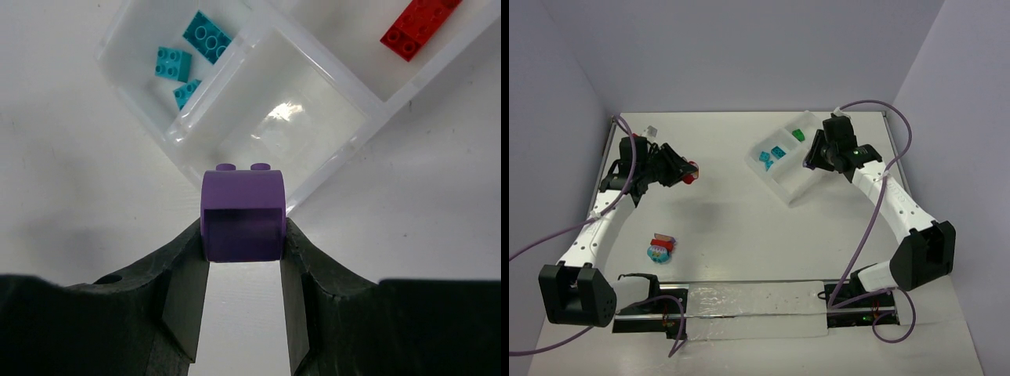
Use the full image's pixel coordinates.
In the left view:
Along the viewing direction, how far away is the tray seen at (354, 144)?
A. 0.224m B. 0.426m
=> A. 0.224m
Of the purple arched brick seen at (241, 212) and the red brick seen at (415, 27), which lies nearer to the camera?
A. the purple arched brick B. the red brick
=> A. the purple arched brick
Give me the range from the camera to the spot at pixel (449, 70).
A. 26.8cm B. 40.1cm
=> A. 26.8cm
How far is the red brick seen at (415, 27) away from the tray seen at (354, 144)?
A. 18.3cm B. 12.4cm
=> B. 12.4cm
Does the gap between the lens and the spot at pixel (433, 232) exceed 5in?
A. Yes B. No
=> A. Yes
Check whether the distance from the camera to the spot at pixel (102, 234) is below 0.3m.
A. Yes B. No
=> B. No
